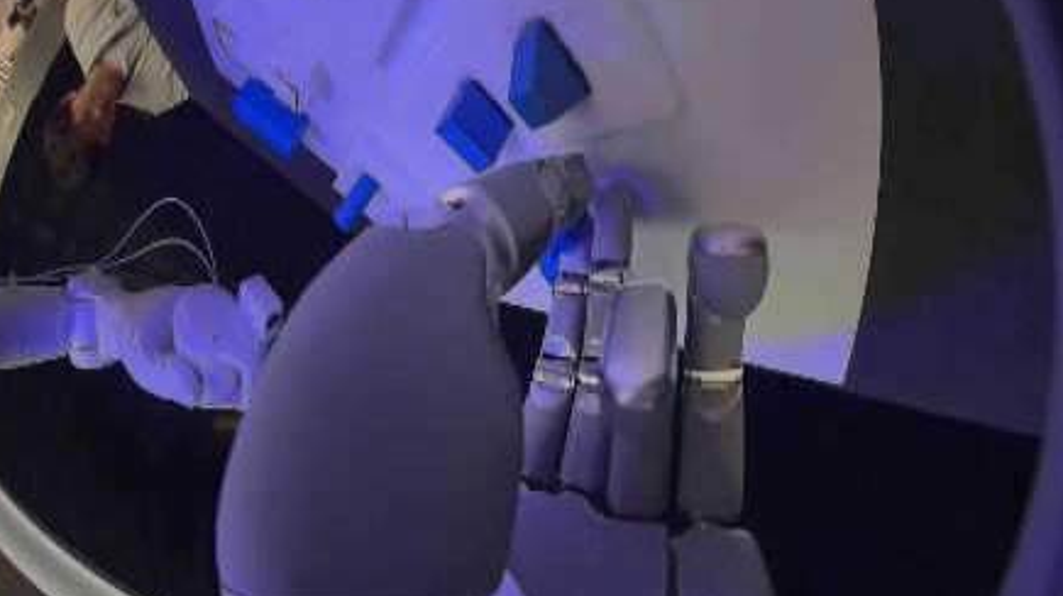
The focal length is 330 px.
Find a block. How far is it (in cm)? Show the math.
Position in the image: (546, 76)
Edge pixels: (516, 43), (563, 111)
Size in the image = sqrt((563 - 516)^2 + (111 - 43)^2) = 83 px
Real size ≈ 1.9 cm
Distance = focal length * real size / size in the image = 330 * 1.9 / 83 = 7.6 cm
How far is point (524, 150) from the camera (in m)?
0.121
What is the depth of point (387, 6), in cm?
9.1
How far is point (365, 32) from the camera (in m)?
0.109
